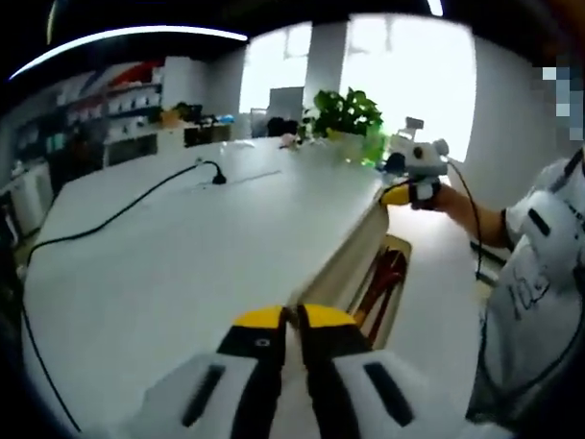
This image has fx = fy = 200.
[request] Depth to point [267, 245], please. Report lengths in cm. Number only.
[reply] 28.4
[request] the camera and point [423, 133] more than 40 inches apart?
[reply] yes
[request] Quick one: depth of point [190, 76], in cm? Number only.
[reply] 341.8
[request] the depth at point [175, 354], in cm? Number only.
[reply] 12.4
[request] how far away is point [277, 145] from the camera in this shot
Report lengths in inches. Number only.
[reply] 40.9
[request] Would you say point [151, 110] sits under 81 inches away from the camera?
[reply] no
